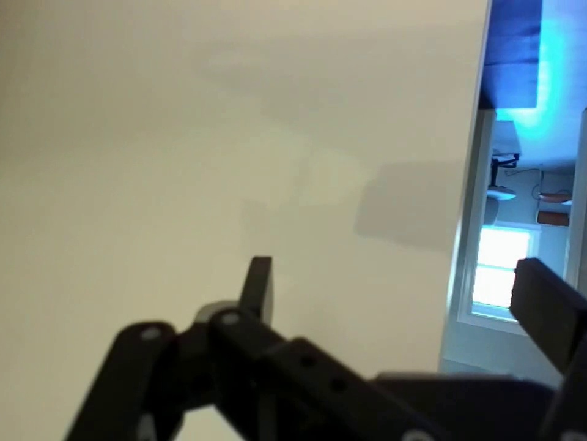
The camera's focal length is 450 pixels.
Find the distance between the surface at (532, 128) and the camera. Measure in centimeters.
424.0 centimeters.
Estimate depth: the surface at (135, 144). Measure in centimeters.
31.1 centimeters.
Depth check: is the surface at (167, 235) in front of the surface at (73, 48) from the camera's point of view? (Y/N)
Y.
